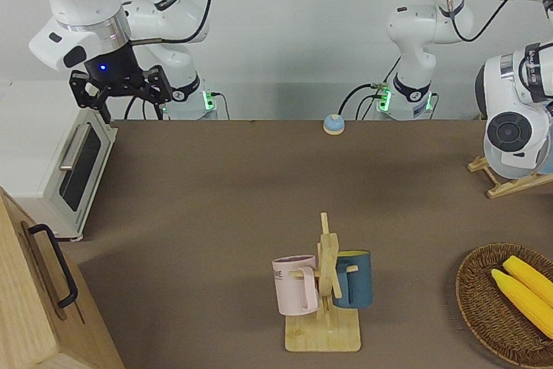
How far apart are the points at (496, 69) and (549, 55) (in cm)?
8.1
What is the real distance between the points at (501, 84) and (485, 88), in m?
0.03
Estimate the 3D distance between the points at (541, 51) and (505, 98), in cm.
9.1
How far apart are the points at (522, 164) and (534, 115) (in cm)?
16.0
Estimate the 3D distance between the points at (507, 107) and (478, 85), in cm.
8.2
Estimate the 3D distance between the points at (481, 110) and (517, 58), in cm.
10.4
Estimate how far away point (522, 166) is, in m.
0.83
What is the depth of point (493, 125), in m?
0.70
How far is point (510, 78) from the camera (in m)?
0.69
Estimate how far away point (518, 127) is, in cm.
67.7
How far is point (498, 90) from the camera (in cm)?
70.4
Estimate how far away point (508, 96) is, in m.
0.69
